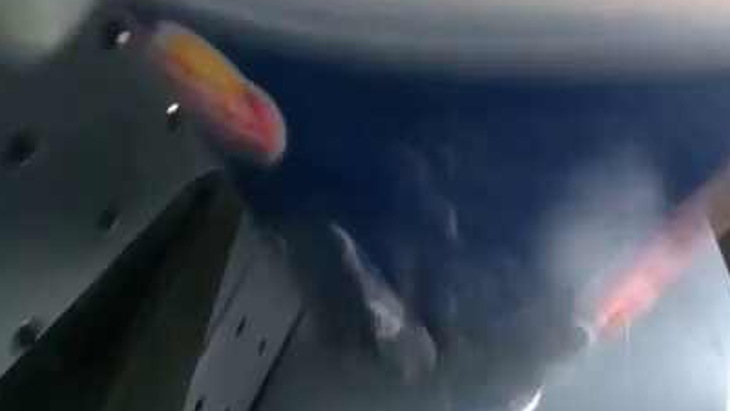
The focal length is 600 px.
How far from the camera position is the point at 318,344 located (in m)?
0.222

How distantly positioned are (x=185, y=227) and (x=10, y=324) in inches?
1.36

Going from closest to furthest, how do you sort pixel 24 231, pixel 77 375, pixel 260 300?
pixel 77 375 < pixel 24 231 < pixel 260 300

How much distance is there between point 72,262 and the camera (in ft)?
0.377

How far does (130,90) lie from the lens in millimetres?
113

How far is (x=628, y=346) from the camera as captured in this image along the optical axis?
21.0 cm

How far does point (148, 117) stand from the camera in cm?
11.9

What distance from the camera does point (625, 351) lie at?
0.685 feet

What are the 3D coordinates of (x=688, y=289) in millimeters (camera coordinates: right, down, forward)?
(123, 32, 217)

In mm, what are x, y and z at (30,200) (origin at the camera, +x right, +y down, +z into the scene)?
(-53, -1, 102)

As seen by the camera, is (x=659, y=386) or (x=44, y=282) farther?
(x=659, y=386)

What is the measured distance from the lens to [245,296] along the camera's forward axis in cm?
18.1

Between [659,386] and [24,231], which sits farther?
[659,386]

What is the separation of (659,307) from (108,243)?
188 millimetres

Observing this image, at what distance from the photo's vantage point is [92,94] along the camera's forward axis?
106mm
